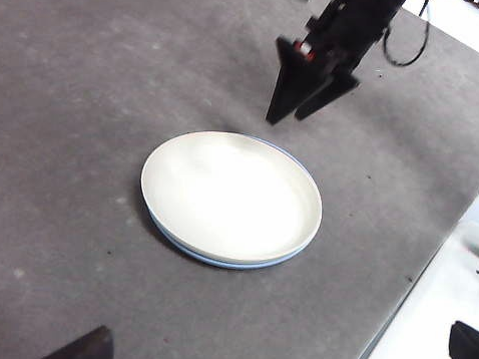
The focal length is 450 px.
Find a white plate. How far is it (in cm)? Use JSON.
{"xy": [227, 194], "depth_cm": 53.5}
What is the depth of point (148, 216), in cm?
49.8
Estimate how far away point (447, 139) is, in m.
0.728
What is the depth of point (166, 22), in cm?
74.0
